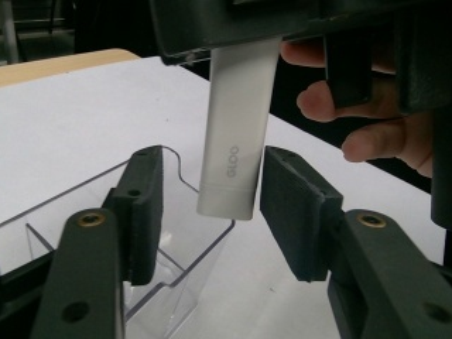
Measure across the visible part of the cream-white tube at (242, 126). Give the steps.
True span ≈ 1.8 cm
Edge pixels: (208, 121), (264, 130)
Span in the image = √((264 - 208)² + (130 - 121)²) = 57 px
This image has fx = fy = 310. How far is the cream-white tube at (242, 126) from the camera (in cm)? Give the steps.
Distance from the camera = focal length · true span / span in the image = 310 · 1.8 / 57 = 9.8 cm
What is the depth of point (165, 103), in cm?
42.9
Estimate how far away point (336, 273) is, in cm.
7.5
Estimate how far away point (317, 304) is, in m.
0.24
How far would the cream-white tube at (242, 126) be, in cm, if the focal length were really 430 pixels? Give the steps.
Distance from the camera = focal length · true span / span in the image = 430 · 1.8 / 57 = 13.6 cm
